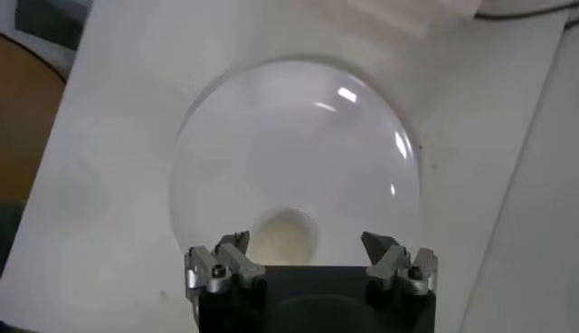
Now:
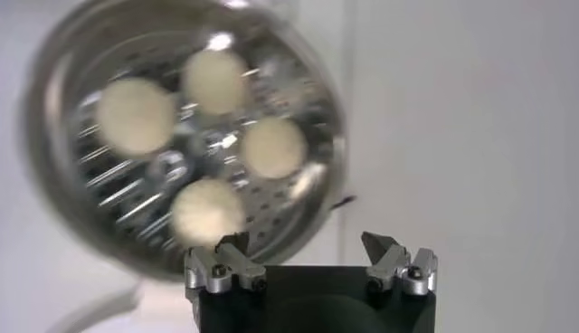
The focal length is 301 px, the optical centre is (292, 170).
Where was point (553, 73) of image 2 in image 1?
out of view
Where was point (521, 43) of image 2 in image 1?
out of view
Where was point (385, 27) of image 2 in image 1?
out of view
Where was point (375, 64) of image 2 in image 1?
out of view
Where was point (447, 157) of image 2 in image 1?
out of view
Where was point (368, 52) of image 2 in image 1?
out of view
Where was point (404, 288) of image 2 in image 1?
on the gripper
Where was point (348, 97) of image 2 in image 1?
out of view
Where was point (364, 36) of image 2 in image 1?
out of view
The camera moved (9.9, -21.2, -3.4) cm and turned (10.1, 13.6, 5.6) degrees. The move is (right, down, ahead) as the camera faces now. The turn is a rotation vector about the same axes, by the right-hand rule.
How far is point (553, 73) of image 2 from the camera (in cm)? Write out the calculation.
In image 1: out of view, so can't triangulate
Estimated depth ≈ 82.3 cm
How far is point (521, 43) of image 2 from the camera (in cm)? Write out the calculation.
In image 1: out of view, so can't triangulate
Estimated depth ≈ 79.3 cm
